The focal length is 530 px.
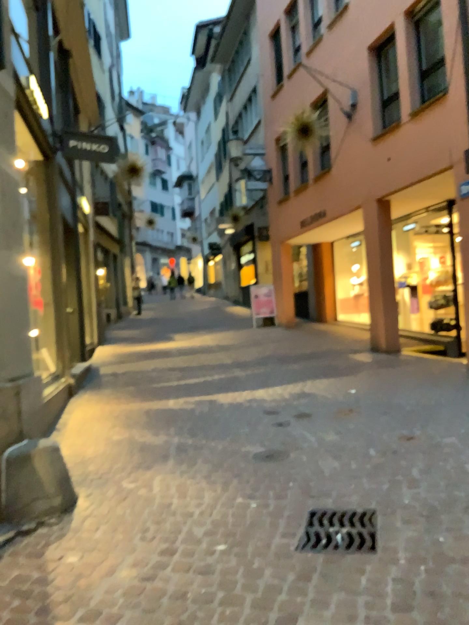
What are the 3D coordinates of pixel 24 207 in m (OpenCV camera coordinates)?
(-1.44, -0.67, 3.63)

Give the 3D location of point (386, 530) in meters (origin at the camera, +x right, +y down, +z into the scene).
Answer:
(0.77, 1.14, 2.68)

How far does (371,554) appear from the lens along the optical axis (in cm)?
245

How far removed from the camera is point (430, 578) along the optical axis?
2.20 m

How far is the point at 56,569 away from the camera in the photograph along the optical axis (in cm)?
247

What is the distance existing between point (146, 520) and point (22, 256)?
187 centimetres

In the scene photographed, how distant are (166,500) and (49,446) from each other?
790mm

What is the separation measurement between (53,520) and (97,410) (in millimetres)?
1891

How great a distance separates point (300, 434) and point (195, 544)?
187 centimetres

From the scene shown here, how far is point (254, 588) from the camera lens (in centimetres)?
219

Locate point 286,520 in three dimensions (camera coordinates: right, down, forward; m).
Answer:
(0.28, 1.16, 2.86)

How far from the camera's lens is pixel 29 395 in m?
3.41

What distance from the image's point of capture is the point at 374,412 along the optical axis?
4.93 meters

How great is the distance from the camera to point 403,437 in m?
4.12

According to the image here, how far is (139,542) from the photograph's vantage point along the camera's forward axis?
2.67 meters

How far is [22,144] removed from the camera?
388cm

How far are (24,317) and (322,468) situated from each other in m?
2.23
